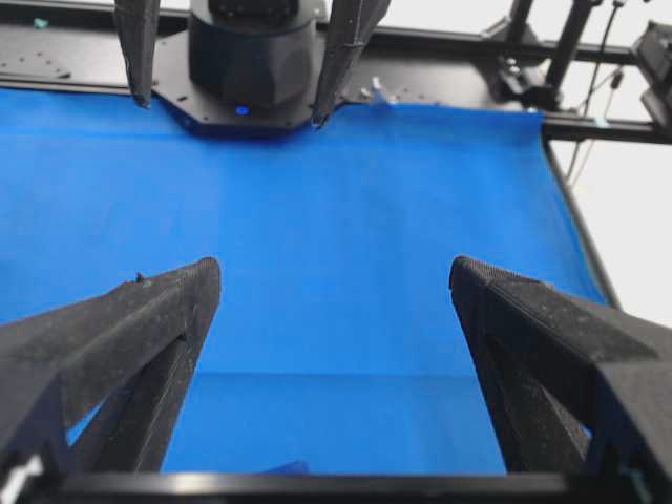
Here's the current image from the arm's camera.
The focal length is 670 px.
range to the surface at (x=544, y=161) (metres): 0.661
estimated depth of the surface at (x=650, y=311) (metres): 0.543
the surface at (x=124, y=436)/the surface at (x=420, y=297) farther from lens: surface at (x=420, y=297)
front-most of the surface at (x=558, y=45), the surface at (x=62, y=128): surface at (x=62, y=128)
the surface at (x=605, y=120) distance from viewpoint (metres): 0.701
